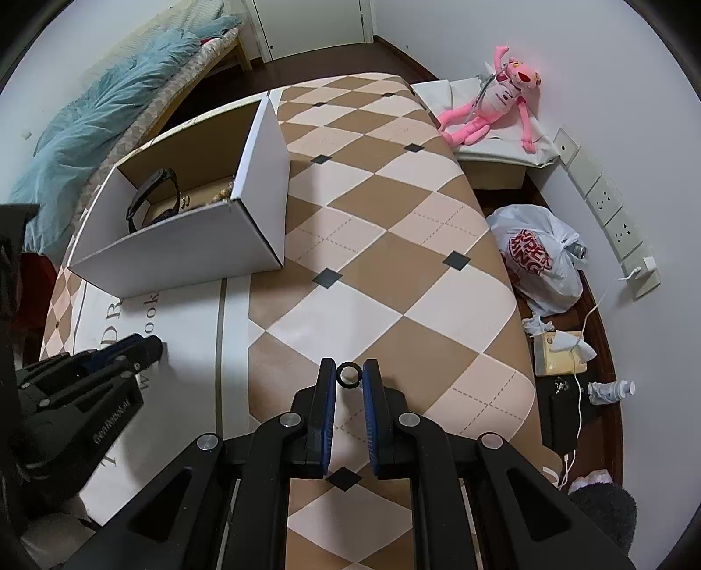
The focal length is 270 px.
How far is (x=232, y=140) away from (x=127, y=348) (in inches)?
7.25

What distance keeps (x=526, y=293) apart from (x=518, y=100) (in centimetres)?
52.3

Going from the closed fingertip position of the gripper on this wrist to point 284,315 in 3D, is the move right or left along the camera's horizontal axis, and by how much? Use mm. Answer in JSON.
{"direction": "left", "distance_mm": 40}

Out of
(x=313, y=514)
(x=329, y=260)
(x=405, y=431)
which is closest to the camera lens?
(x=405, y=431)

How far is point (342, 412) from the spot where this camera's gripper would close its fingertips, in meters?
0.027

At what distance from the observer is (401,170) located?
0.199 metres

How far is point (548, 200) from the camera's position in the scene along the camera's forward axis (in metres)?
0.574

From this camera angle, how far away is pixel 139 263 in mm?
144

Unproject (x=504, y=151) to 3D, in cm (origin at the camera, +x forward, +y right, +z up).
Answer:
(53.0, 39.8, 37.3)

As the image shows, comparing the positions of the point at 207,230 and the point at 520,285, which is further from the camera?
the point at 520,285

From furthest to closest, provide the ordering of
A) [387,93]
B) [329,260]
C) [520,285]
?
[520,285], [387,93], [329,260]

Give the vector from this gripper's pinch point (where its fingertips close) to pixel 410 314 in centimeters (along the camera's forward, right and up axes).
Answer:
(2.4, 3.5, 2.7)

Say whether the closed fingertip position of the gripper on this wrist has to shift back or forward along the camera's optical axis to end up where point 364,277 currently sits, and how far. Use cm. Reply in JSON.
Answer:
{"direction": "forward", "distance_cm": 3.7}

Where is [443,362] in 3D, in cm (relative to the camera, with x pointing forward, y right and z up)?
(14.0, 5.2, -3.5)

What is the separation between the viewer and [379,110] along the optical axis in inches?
9.53

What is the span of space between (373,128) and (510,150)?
543 mm

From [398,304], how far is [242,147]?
187 millimetres

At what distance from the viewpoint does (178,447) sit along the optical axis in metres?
0.136

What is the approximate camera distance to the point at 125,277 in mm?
156

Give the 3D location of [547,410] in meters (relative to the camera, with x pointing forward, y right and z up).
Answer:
(0.442, 0.444, -0.250)

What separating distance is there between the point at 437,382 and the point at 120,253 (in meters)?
0.210

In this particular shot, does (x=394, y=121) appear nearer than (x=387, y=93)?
Yes

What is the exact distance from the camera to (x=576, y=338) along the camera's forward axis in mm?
413

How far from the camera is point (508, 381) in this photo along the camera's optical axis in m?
0.129

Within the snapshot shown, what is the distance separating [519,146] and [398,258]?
2.226 ft

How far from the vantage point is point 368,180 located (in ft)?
0.651
